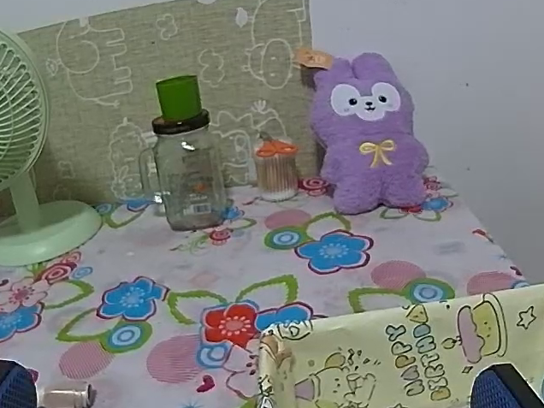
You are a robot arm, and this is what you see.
Suppose a robot drags the pale yellow cartoon-printed box seen at (x=401, y=363) a little to the right. Relative to the image, is that away from the centre or toward the centre?

away from the centre

To push the pale yellow cartoon-printed box seen at (x=401, y=363) out of the shot without it ever being centred, should the camera turn left or right?

left

